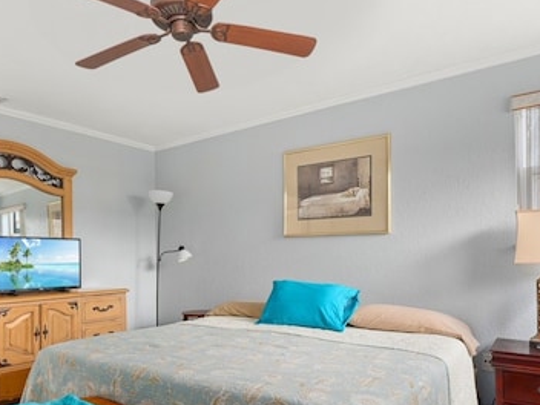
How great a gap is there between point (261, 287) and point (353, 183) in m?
1.26

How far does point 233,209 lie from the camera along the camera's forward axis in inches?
167

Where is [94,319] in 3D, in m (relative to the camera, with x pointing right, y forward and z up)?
(-1.56, 3.49, -1.04)

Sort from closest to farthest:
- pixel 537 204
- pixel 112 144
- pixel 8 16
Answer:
pixel 8 16, pixel 537 204, pixel 112 144

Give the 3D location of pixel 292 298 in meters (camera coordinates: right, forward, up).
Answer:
(0.14, 3.03, -0.70)

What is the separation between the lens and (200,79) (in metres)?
2.16

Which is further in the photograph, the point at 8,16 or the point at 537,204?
the point at 537,204

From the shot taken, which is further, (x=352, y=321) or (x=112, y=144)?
(x=112, y=144)

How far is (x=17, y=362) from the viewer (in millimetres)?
2861

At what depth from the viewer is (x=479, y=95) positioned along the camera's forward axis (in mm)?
3166

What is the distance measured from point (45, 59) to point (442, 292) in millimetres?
3133

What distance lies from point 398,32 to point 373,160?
1037 millimetres

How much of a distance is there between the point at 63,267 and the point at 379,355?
9.30 ft

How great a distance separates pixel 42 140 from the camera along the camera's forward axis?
3.79m

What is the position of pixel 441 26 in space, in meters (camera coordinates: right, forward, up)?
(0.95, 2.70, 0.98)

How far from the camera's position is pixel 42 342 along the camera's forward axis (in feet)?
9.99

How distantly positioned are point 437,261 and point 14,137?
3593mm

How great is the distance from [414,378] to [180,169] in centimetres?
349

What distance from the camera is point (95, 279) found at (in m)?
4.06

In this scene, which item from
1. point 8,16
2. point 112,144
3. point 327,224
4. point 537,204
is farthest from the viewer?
point 112,144

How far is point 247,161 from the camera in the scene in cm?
421

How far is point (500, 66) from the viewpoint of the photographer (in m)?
3.13

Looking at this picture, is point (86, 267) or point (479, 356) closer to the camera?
point (479, 356)
